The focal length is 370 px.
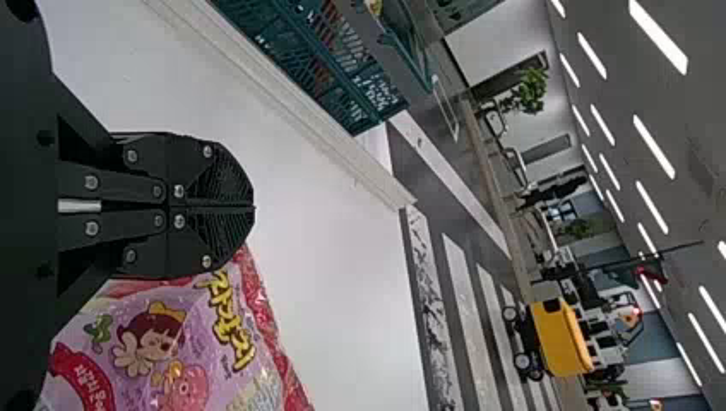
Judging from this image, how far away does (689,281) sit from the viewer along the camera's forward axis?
7.383 meters

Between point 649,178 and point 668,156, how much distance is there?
1643mm

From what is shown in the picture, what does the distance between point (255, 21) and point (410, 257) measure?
2323 mm

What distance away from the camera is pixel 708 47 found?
3.535 meters

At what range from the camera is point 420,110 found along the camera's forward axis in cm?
466.6

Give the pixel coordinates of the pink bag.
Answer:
[180, 341]

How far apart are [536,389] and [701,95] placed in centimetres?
376.0

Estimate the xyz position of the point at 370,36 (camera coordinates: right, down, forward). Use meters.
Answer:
(0.002, -0.207, 0.458)

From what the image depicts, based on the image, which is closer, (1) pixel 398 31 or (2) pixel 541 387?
(1) pixel 398 31

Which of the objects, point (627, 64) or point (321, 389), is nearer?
point (321, 389)

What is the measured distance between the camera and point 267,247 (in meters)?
0.372

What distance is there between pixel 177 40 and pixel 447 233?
3.456m

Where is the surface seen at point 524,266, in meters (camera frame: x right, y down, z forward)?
(2.743, 1.099, 6.527)

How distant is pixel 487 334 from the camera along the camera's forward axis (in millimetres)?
3519

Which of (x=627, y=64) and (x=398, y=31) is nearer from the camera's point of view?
(x=398, y=31)

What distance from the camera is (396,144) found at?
3.319m

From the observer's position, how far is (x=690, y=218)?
18.946 ft

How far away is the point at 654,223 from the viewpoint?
798.4 centimetres
